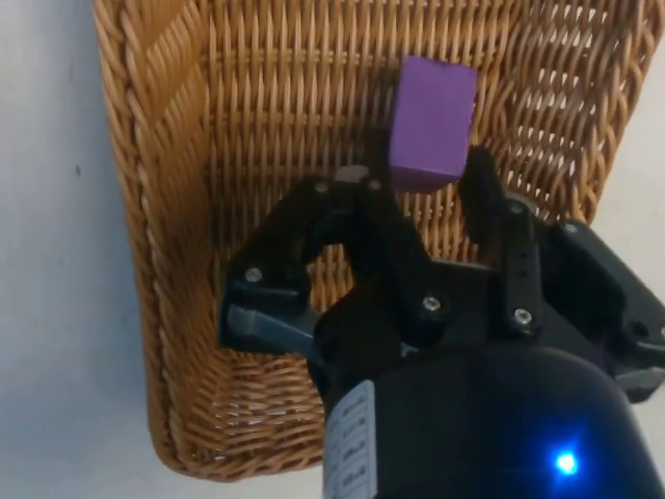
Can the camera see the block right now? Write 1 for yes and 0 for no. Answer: 1
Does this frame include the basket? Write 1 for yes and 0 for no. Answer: 1
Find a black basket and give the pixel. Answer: No black basket in view
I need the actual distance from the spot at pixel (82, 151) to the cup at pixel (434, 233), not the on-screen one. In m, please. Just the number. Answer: Cup not found
